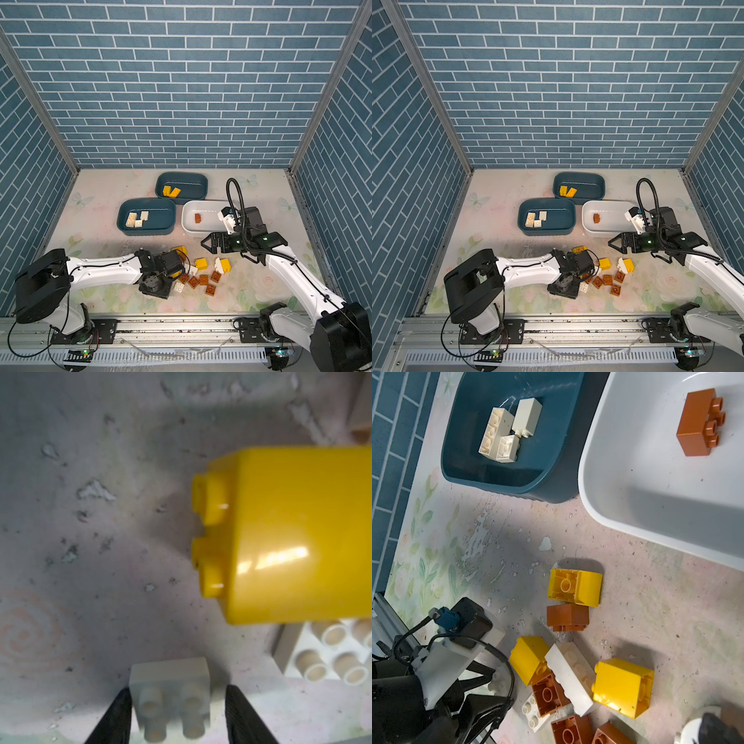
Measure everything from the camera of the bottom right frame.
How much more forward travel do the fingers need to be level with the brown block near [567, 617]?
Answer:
Approximately 14.2 cm
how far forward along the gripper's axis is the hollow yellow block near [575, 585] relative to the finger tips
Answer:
Approximately 16.1 cm
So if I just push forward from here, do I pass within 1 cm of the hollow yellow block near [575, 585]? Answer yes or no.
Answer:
No
